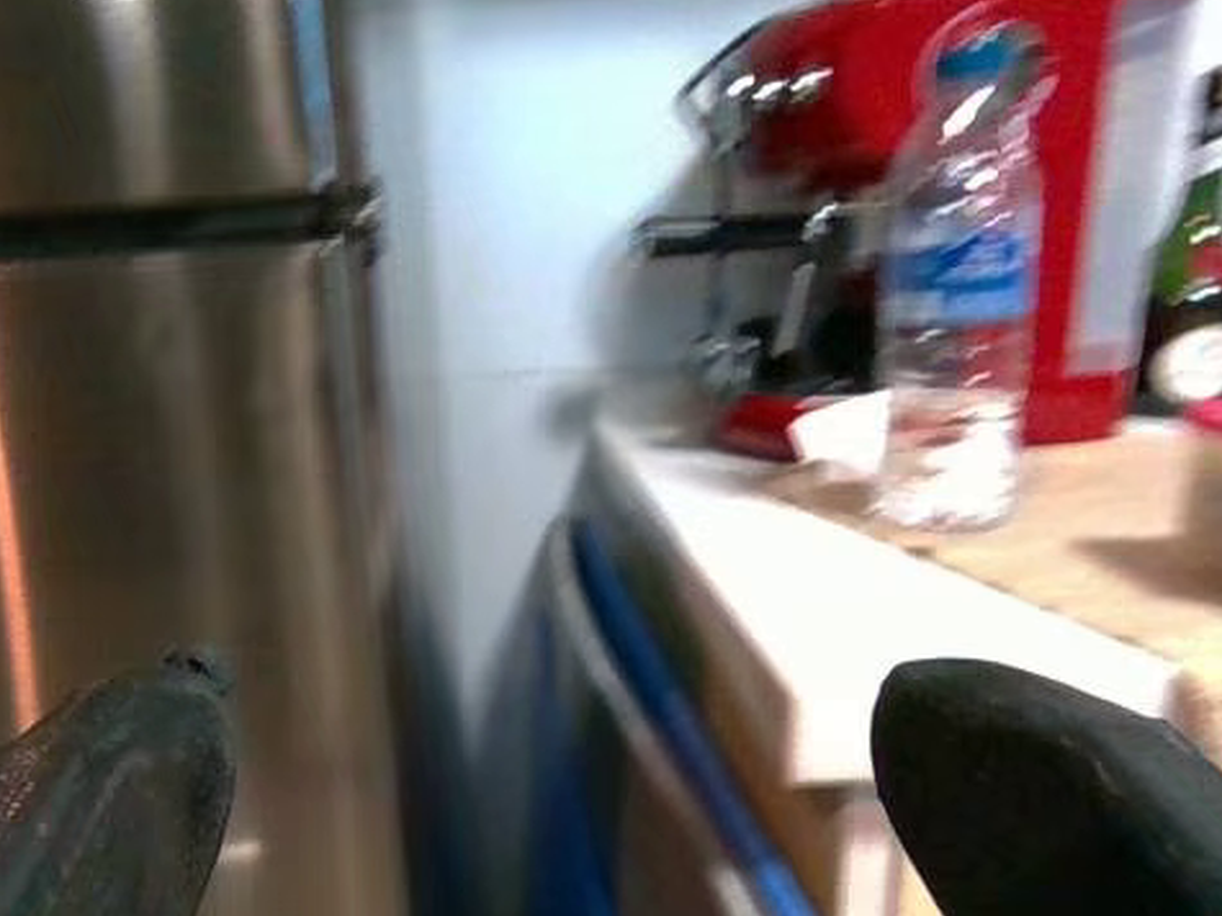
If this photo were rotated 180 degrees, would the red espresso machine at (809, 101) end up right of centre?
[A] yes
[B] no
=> B
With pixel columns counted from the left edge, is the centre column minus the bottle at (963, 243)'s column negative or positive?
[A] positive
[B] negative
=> B
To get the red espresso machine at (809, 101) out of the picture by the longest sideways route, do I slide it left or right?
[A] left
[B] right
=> A
